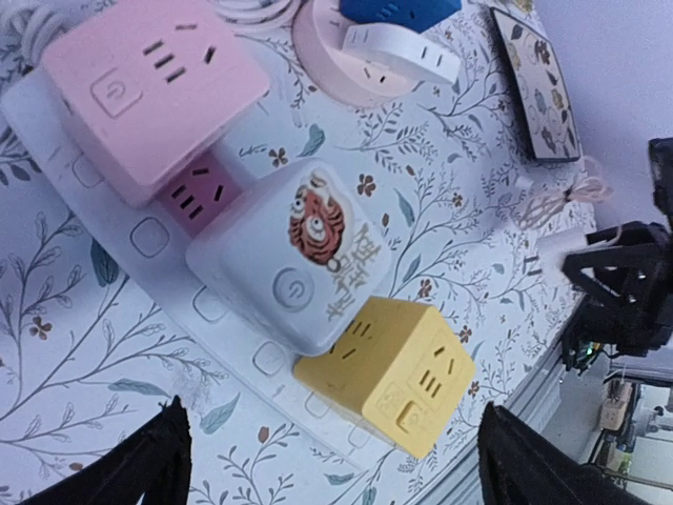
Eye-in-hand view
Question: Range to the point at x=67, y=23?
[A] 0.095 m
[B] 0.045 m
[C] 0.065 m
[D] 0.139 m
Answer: D

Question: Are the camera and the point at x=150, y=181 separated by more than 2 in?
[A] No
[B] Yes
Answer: B

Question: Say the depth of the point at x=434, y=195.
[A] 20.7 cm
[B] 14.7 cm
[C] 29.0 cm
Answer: C

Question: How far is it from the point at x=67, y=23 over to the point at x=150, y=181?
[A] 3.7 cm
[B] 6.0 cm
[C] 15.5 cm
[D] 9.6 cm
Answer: C

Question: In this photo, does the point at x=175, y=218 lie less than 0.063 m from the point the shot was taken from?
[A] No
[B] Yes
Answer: A

